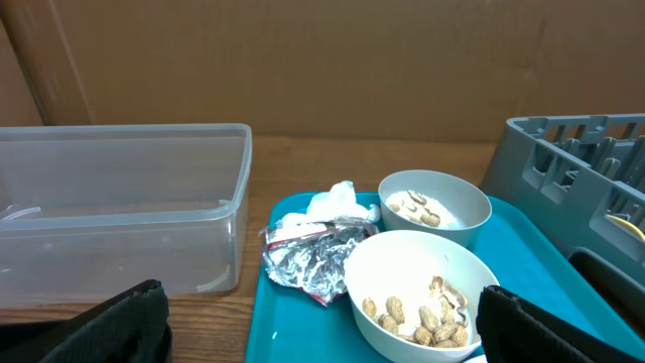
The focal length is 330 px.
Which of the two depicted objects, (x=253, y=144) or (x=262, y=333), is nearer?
(x=262, y=333)

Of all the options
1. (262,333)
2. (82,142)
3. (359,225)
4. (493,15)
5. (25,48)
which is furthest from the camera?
(25,48)

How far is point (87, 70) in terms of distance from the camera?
57.0 centimetres

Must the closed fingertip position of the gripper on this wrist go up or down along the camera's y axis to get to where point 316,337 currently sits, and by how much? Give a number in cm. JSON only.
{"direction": "down", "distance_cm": 9.0}

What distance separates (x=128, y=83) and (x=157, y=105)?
5.9 cm

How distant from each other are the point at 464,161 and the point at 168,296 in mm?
472

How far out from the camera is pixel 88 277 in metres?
0.263

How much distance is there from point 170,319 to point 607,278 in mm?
397

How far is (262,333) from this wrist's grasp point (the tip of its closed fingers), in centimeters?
18.6

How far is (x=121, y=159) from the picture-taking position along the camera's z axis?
1.265 feet

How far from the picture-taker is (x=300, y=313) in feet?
0.917

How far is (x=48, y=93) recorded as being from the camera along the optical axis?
1.954ft

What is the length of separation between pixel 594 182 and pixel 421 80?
1.063ft

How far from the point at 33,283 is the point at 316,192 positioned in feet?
0.922

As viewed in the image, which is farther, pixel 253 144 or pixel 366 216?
pixel 253 144

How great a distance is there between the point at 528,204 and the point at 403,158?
0.682ft

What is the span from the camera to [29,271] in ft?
0.826

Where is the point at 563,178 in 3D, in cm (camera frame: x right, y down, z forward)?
(26.1, -0.4, 35.2)

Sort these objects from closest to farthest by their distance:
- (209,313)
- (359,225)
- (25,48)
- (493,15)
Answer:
(209,313)
(359,225)
(493,15)
(25,48)

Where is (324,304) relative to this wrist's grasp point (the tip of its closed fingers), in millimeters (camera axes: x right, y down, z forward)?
(1, 71, 187)

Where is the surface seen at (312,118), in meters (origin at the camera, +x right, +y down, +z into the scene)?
(-0.019, -0.118, 0.607)

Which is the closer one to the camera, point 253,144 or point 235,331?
point 235,331

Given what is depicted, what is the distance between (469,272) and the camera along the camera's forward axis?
275 millimetres

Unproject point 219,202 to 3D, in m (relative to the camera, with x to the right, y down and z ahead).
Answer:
(-0.135, 0.026, 0.424)

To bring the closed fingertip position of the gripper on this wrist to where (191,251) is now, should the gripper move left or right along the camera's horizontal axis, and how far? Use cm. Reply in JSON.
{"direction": "left", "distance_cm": 10.3}

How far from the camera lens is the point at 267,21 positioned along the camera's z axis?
0.523m

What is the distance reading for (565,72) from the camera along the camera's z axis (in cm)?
55.6
